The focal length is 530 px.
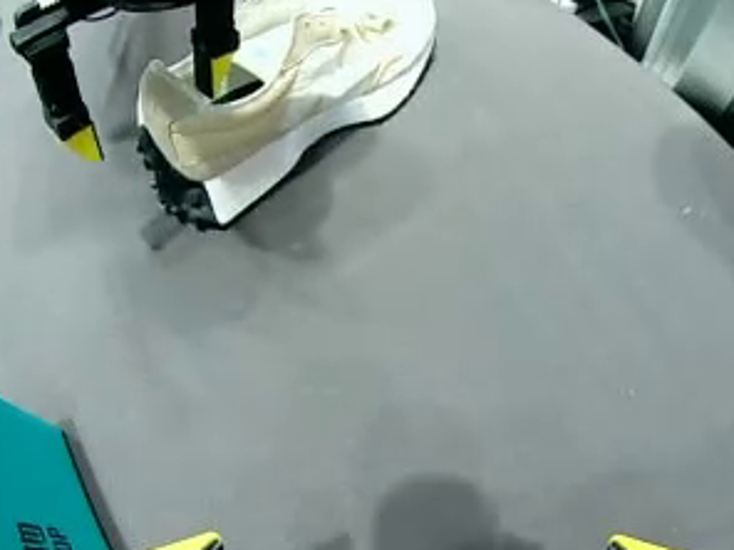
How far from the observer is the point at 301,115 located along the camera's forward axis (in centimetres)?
35.7

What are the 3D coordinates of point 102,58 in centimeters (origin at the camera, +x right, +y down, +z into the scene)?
(-30.2, -25.3, 50.5)

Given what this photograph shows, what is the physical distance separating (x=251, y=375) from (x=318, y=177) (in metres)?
0.16

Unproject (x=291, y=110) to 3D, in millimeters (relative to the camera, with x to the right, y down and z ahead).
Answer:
(-53, -113, 345)

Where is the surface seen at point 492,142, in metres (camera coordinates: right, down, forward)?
(0.097, -0.108, 0.404)

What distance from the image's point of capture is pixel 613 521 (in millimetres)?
258

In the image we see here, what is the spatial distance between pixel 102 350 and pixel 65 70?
186 millimetres

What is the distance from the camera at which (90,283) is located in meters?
0.35

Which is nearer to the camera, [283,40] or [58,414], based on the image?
[58,414]

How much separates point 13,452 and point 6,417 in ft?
0.08

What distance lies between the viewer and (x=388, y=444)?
0.949ft

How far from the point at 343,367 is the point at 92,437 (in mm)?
173

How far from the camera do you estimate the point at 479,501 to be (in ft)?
0.89

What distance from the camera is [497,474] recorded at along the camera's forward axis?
277 millimetres

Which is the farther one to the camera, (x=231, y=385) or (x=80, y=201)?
(x=80, y=201)

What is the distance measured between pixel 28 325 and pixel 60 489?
0.486ft

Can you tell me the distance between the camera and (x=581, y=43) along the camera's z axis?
1.579ft

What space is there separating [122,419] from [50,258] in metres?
0.16

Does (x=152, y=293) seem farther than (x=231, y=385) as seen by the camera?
Yes

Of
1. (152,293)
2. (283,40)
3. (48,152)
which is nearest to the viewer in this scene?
(152,293)

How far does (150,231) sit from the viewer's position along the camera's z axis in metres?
0.37

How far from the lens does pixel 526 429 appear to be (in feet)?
0.95

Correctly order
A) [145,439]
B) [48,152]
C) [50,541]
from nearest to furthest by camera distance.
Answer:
[50,541], [145,439], [48,152]
